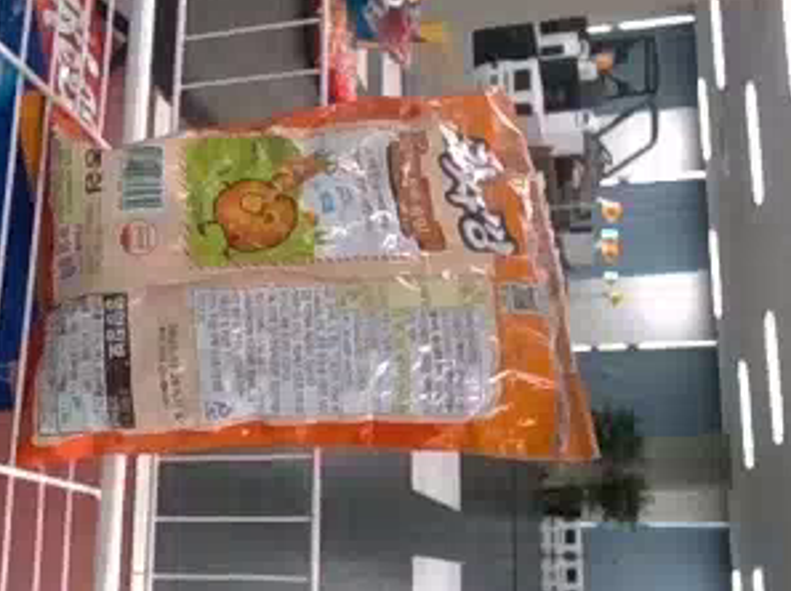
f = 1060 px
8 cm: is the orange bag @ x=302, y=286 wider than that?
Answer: Yes
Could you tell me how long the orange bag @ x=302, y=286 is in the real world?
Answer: Around 20.4 cm
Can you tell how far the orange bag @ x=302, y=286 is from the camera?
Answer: Around 40.3 cm
